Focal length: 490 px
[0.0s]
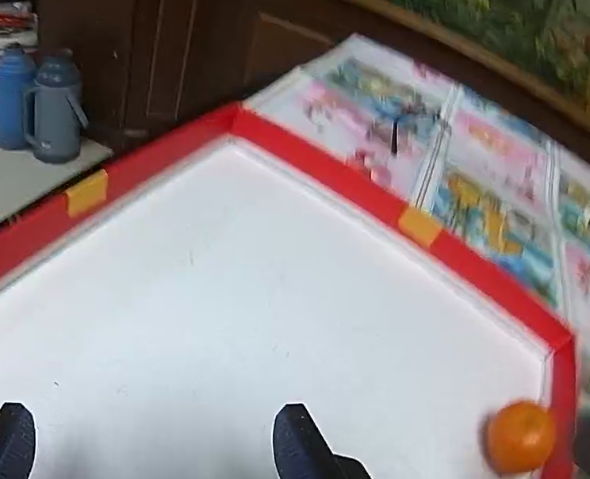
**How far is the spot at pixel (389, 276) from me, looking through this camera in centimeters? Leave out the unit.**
27.3

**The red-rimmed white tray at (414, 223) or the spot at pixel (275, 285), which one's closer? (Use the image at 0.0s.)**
spot at pixel (275, 285)

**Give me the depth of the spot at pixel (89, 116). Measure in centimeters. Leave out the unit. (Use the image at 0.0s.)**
152.0

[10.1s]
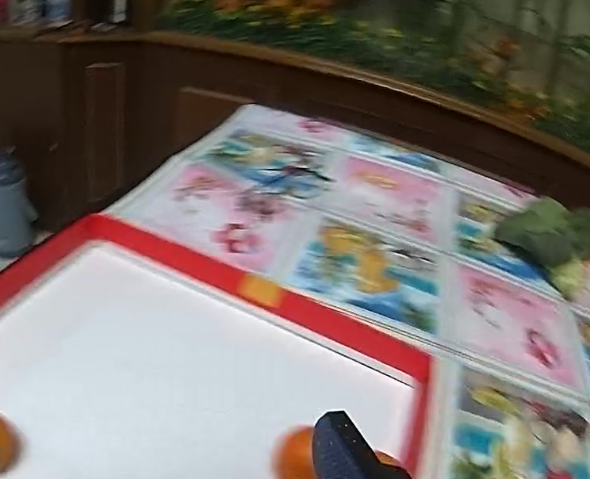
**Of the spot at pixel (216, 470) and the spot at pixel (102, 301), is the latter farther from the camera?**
Yes

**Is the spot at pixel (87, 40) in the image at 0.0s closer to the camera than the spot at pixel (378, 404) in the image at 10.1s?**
No

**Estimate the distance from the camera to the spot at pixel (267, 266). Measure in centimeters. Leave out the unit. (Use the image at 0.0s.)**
24.0

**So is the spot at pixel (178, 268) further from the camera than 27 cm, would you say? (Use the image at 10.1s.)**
Yes

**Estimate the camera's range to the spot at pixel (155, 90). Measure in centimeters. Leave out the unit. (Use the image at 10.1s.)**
141.4

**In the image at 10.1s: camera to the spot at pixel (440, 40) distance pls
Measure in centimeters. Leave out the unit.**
126.8

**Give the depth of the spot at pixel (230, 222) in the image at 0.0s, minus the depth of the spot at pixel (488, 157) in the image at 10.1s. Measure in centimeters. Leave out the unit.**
-101.6

